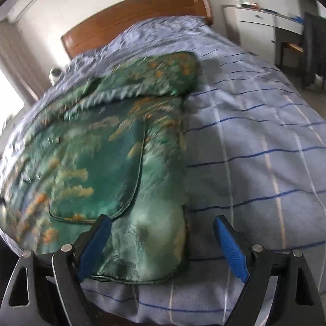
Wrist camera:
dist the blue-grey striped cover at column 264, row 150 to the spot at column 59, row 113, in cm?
49.4
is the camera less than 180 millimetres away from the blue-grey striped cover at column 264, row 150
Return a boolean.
true
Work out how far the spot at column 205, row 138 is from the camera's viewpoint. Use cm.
17.7
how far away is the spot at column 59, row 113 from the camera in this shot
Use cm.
37.5
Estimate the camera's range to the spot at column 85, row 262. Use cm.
5.9
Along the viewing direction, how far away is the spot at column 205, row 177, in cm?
14.5
